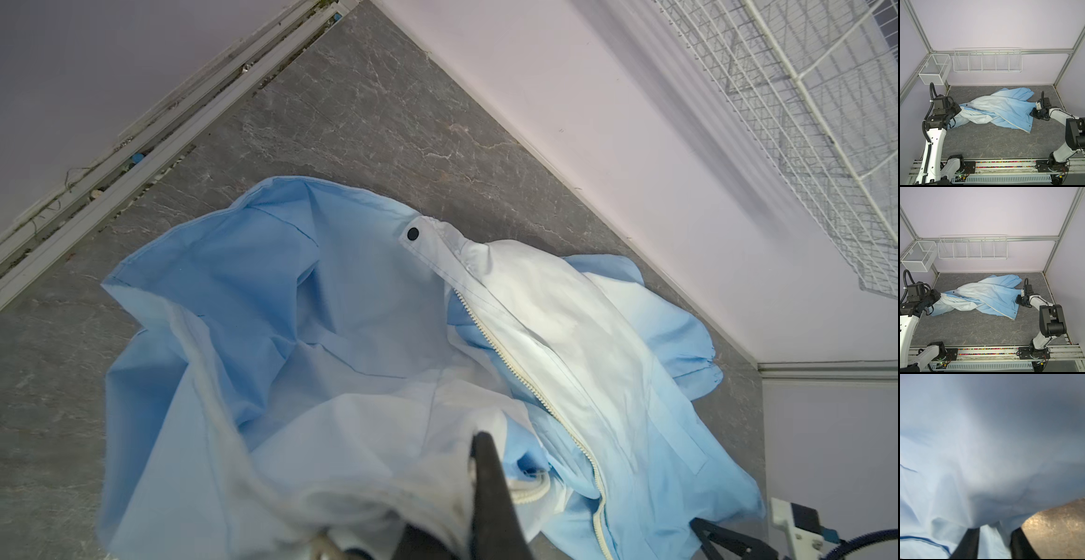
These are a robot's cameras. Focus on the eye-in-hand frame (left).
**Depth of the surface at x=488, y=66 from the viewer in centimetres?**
approx. 49.4 cm

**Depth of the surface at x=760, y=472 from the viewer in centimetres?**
approx. 65.9 cm

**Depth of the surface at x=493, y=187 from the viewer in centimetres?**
approx. 48.6 cm

